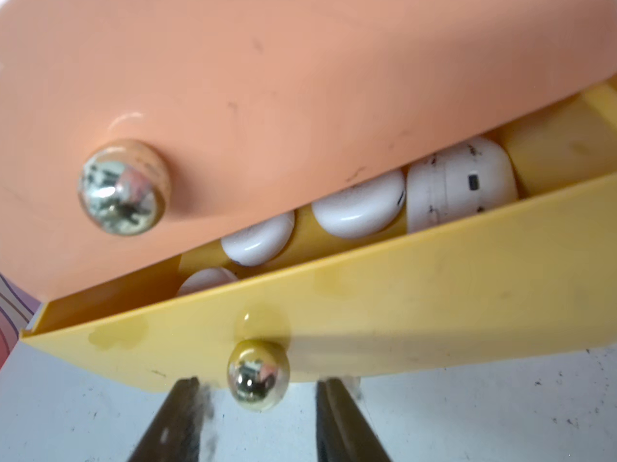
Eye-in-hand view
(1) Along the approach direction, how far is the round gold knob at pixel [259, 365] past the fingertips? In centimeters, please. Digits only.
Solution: 2.6
